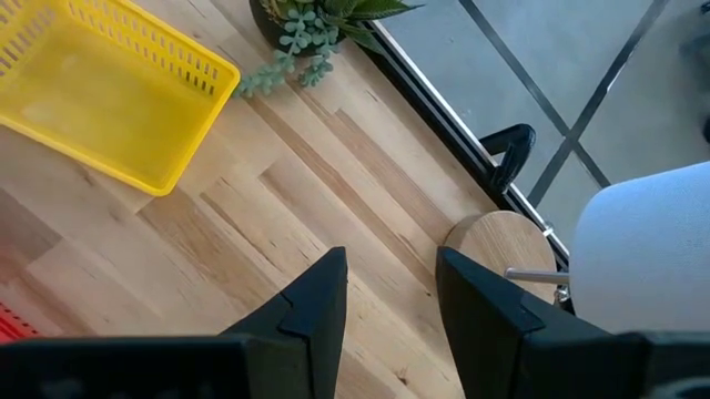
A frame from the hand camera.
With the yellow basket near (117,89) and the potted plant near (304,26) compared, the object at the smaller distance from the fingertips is the potted plant.
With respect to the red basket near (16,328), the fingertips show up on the right side of the frame.
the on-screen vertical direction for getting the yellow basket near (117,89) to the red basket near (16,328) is down
